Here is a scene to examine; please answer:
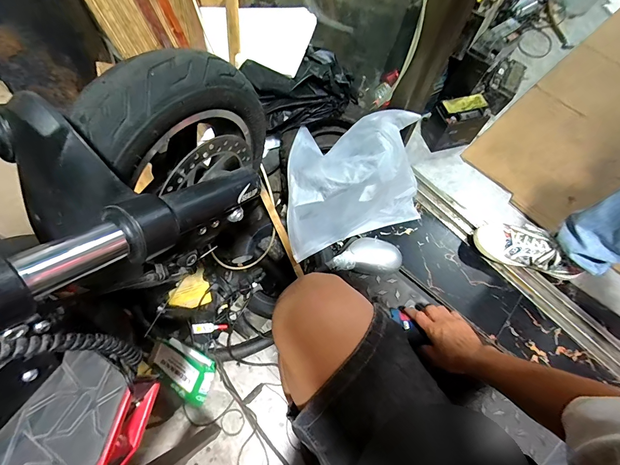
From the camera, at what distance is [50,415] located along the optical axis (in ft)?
1.01

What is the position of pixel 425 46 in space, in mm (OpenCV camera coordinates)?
(222, -359, 611)

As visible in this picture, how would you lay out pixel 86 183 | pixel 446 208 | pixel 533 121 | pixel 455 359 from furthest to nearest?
1. pixel 533 121
2. pixel 446 208
3. pixel 455 359
4. pixel 86 183

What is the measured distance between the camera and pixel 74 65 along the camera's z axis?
675 mm

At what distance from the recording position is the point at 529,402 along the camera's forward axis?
471 millimetres

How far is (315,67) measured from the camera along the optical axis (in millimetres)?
688

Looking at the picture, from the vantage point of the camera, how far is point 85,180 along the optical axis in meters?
0.21

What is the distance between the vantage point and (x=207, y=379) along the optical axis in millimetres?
706

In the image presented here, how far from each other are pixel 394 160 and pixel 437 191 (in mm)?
243

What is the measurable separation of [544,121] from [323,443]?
1.17 metres

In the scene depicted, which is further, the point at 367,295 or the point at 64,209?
the point at 367,295

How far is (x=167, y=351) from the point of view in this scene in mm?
714

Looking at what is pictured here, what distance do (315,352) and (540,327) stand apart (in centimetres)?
70.4

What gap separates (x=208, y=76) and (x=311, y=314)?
0.24 meters

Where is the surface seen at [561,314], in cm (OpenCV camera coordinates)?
(60.3, 19.8, 76.0)

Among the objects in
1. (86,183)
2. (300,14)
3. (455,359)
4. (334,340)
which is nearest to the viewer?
(86,183)

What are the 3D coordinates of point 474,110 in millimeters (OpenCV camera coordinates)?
(441, -326, 846)

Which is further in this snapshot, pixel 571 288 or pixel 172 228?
pixel 571 288

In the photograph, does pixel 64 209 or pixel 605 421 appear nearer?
pixel 64 209

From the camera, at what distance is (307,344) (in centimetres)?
31.4

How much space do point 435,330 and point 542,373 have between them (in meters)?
0.19

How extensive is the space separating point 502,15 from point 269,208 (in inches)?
45.77

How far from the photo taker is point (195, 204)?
255 millimetres
